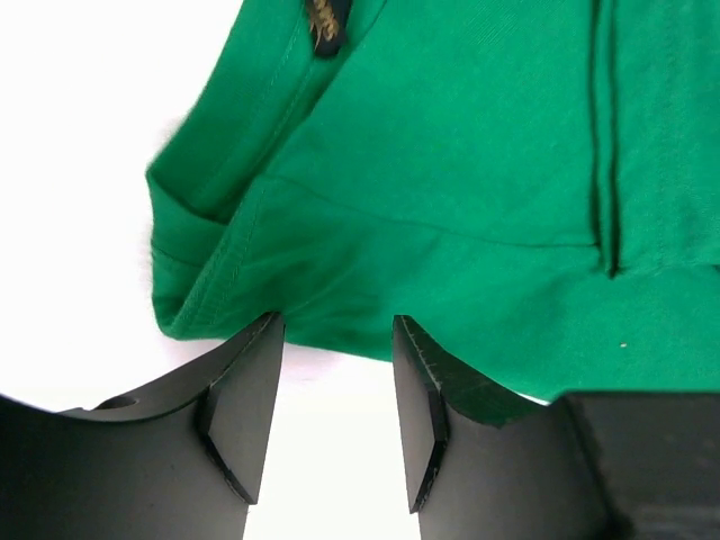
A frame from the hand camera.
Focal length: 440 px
> In this picture, how far from the camera is the green shirt @ (450, 170)? Use a full sentence.
The distance between the lens and the green shirt @ (450, 170) is 15.0 cm.
> distance camera the spot at (282, 48)
Use a full sentence.
The range from the camera to the spot at (282, 48) is 12.2 cm.
> quick q: the spot at (173, 129) under 7 cm from the cam?
no
> Given the spot at (192, 312) and the spot at (460, 239), return the one farther from the camera. Use a full sentence.
Of the spot at (192, 312) and the spot at (460, 239), the camera is farther from the spot at (460, 239).
> how far apart the spot at (192, 312) and the green shirt @ (450, 170)
Use a full sentence.
Between the spot at (192, 312) and the green shirt @ (450, 170), the distance is 9.7 cm.
